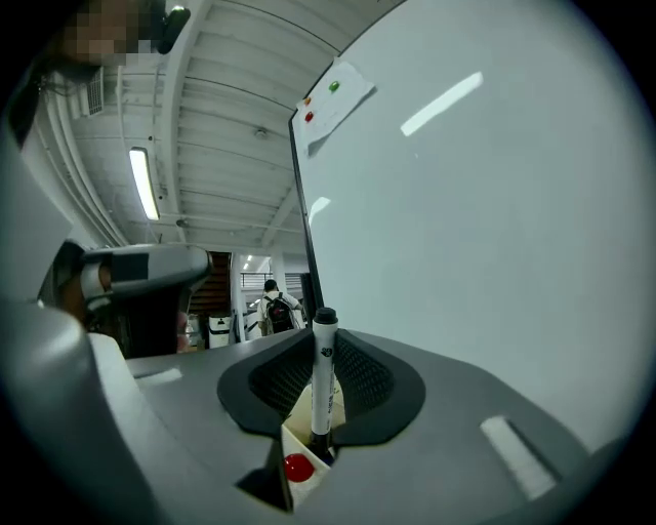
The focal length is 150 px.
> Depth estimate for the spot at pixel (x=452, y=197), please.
roughly 4.3 in
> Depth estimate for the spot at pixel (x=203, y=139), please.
roughly 43.2 in
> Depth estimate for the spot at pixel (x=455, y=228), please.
roughly 4.2 in
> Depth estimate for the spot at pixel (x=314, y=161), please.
roughly 11.0 in
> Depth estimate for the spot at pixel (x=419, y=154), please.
roughly 5.0 in
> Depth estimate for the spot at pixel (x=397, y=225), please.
roughly 5.9 in
